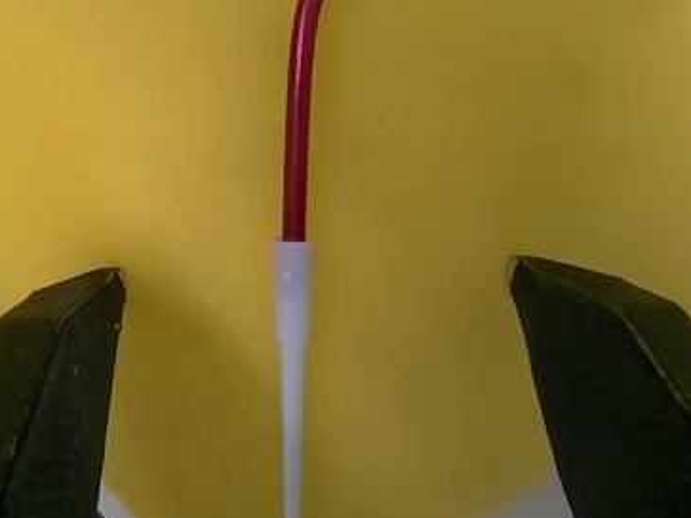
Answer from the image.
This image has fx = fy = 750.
Q: Could you estimate how far pixel (412, 372) is from the camera? Answer in cm.
A: 11.0 centimeters
Q: Please estimate how far pixel (216, 221) lies from pixel (296, 299). Answer in cm.
A: 1.5 centimeters
Q: Checking: how far is pixel (292, 52) from my camera right now? Answer in cm.
A: 9.5 centimeters
Q: Guess how far pixel (4, 160) is from the lens. Answer in cm.
A: 9.6 centimeters
